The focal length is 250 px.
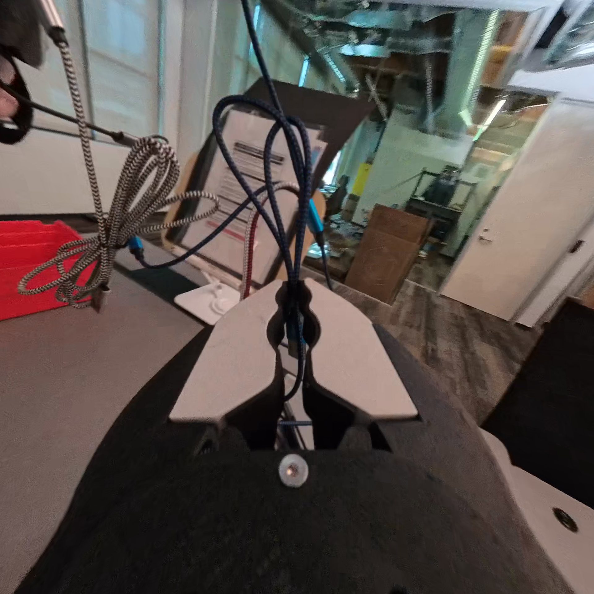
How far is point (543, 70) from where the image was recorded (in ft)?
8.034

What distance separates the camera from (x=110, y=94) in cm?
245.3

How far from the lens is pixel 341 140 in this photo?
0.458 meters

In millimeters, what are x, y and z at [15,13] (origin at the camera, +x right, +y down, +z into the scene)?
(-169, -171, 150)

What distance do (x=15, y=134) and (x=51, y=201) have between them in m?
3.123

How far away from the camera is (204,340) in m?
0.089

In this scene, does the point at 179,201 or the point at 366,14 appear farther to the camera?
the point at 366,14

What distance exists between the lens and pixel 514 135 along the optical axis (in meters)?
3.446

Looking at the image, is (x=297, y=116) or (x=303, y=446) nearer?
(x=303, y=446)

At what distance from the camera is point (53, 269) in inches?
17.32

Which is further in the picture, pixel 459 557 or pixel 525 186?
pixel 525 186

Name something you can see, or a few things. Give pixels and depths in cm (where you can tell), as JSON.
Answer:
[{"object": "red bin", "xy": [29, 257], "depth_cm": 56.0}, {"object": "grey-and-white braided cable", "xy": [128, 205]}, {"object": "teal connector", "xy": [291, 334]}]

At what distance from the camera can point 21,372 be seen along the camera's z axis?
1.196 feet

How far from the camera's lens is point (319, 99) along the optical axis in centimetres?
51.2

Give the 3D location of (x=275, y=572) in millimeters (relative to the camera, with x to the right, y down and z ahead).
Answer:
(-3, 42, 38)

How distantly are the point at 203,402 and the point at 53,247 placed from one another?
0.768 metres

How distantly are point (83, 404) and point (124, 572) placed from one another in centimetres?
42.8

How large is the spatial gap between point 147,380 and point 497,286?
4.179 metres
